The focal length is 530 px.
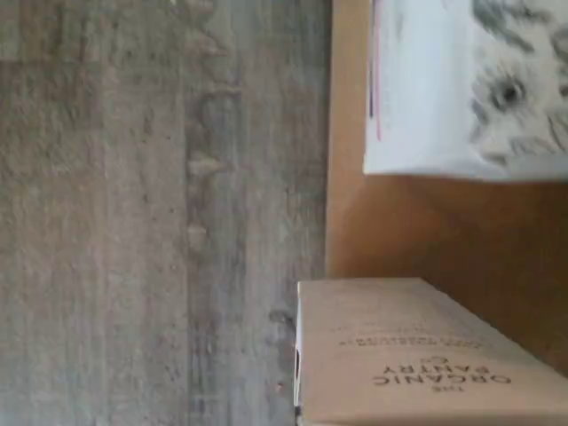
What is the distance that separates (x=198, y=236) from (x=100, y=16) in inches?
6.21

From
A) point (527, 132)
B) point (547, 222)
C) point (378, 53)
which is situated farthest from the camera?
point (547, 222)

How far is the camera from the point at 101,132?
0.360 meters

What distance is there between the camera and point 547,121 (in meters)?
0.109

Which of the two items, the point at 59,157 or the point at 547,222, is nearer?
the point at 547,222

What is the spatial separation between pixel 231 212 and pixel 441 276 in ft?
0.482

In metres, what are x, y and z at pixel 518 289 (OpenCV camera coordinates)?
(0.125, 0.037, 0.297)

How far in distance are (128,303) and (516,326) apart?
24.8 cm

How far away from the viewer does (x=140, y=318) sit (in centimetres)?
37.0

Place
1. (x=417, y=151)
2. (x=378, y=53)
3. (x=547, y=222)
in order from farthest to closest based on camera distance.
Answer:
1. (x=547, y=222)
2. (x=378, y=53)
3. (x=417, y=151)

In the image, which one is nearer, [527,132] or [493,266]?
[527,132]

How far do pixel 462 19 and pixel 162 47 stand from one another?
280 millimetres

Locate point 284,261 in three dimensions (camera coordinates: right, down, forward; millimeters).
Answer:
(-5, 27, 370)

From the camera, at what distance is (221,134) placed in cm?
36.2

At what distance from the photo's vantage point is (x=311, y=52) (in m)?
0.359

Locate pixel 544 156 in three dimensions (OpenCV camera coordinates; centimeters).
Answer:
(5.2, -1.4, 11.0)

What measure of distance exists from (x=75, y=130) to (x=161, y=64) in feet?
0.237

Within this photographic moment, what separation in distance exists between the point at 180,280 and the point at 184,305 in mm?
18

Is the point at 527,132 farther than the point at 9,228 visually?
No

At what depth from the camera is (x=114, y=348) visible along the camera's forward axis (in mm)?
372

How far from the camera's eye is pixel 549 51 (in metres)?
0.108

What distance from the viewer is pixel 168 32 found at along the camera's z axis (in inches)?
14.01

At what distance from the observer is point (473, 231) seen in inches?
11.62
